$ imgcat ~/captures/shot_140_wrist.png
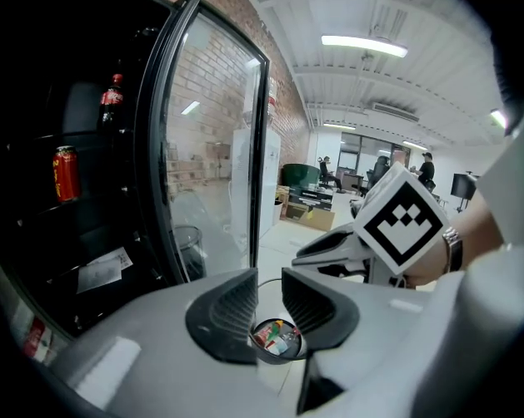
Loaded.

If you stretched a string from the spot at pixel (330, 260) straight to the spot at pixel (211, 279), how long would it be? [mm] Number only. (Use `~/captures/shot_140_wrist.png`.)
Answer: 124
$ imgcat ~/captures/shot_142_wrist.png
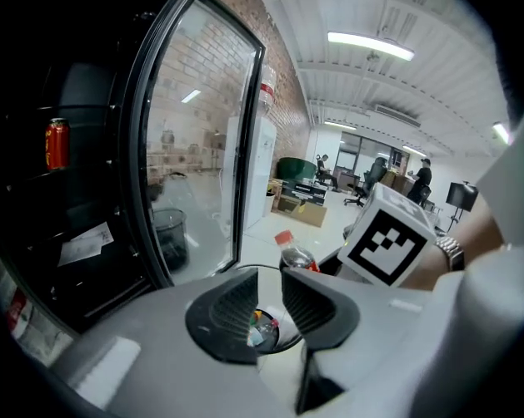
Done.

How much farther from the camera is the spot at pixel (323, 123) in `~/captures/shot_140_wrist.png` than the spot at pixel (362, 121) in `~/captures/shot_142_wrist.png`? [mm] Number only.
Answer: 779
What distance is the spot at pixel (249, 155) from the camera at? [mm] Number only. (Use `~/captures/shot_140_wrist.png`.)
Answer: 438
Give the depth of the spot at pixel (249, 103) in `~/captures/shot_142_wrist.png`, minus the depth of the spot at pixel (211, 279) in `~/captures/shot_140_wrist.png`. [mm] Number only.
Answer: 290
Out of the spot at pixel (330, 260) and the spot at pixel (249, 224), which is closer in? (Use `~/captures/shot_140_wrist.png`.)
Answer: spot at pixel (330, 260)
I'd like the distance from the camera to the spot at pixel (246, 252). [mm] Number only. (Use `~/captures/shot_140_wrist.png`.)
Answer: 576
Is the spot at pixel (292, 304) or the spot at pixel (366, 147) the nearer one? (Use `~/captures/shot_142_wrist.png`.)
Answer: spot at pixel (292, 304)
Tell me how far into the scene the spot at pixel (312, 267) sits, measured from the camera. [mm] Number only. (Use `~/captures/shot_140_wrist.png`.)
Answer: 144
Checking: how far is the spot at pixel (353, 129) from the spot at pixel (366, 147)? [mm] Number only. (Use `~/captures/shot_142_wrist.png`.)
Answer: 841
